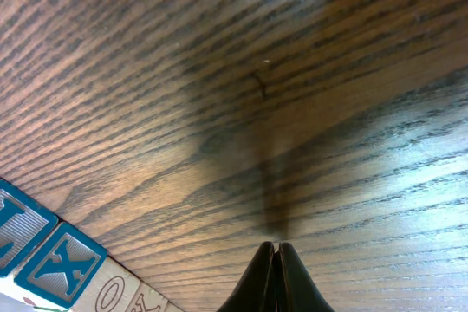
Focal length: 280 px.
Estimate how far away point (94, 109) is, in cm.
7.7
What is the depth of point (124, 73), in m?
0.07
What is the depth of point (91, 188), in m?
0.11
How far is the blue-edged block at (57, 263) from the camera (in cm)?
13.3
